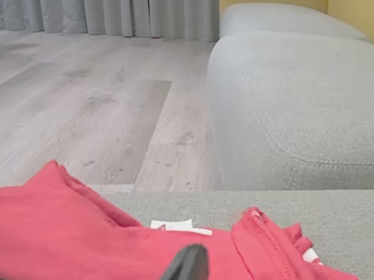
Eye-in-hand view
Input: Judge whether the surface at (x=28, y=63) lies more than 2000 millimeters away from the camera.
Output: Yes
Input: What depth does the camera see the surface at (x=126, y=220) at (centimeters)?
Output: About 26.0 centimeters from the camera.
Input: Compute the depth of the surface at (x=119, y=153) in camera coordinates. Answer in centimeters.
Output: Roughly 147.0 centimeters.
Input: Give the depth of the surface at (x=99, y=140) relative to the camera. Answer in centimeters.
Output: It's roughly 157.9 centimeters from the lens.
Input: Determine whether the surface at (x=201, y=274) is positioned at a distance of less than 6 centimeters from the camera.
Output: No
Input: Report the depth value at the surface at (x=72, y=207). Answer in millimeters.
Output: Close to 219 millimeters.
